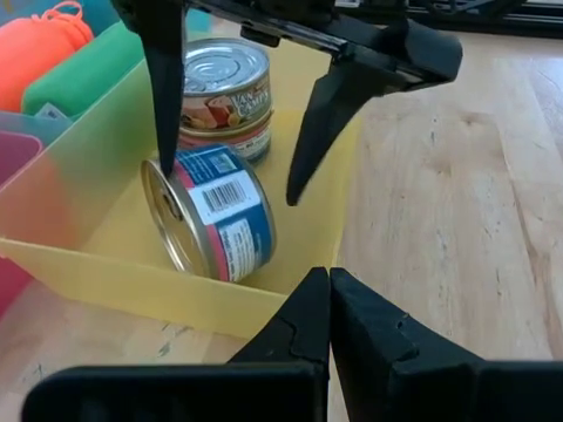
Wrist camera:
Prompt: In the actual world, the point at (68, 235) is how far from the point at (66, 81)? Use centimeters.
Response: Just about 12.0 centimeters.

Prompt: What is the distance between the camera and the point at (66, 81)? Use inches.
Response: Close to 11.2 inches.

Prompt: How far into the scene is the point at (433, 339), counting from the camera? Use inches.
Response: Estimated at 2.5 inches.

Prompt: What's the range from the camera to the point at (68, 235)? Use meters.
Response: 0.246 meters or so.

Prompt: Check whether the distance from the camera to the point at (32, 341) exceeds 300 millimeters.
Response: no

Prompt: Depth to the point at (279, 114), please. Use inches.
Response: 14.2 inches from the camera.

